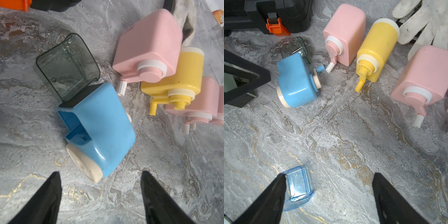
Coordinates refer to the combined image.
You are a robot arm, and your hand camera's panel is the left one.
### For this image, is the camera closer to the point at (5, 23) or not, when compared with the point at (180, 119)?
yes

### nearer the camera? the point at (54, 32) or the point at (9, 213)
the point at (9, 213)

### Is the point at (201, 100) farther from the camera than the point at (223, 114), or is it the other way around?
the point at (223, 114)

### For the log: distance between the point at (5, 23) and the point at (201, 100)?
29.1 centimeters

